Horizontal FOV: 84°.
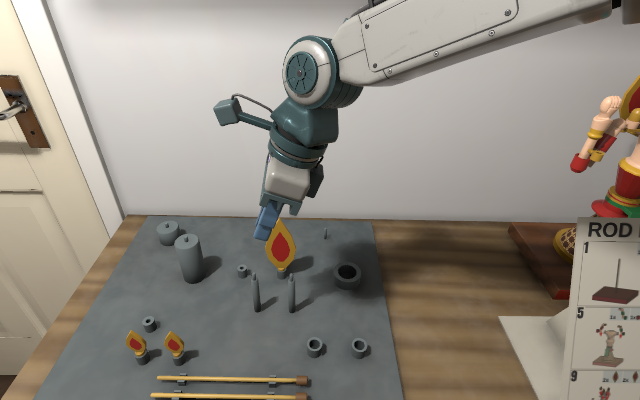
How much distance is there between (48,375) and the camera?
1.711 ft

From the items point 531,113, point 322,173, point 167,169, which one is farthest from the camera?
point 167,169

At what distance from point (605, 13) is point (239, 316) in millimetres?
595

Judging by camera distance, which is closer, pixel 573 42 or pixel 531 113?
pixel 573 42

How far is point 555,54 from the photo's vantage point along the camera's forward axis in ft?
2.127

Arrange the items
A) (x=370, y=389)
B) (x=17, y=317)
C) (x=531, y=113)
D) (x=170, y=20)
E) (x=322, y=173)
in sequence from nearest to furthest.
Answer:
(x=322, y=173)
(x=370, y=389)
(x=170, y=20)
(x=531, y=113)
(x=17, y=317)

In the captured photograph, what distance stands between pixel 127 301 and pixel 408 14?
0.629m

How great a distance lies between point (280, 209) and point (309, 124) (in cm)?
12.8

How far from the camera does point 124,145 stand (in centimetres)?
74.5

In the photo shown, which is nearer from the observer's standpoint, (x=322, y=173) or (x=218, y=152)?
(x=322, y=173)

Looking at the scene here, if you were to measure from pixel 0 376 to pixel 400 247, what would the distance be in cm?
150.4

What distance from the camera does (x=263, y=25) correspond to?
2.016 feet

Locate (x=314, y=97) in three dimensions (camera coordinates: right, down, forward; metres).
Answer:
(-0.005, -0.101, 0.353)

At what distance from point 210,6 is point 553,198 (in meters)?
0.835

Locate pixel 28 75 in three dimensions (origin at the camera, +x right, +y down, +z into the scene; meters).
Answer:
(-0.540, -0.231, 0.661)

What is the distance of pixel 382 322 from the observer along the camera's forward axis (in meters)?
0.614

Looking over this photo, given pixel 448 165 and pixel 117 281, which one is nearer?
pixel 117 281

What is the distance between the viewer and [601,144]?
1.916 ft

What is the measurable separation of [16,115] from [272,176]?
64.4 cm

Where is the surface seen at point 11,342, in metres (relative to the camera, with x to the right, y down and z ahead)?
(-1.000, 0.462, 1.157)

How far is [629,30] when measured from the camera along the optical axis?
626 millimetres

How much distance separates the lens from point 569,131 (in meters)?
0.739

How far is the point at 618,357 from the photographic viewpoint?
47.7 cm
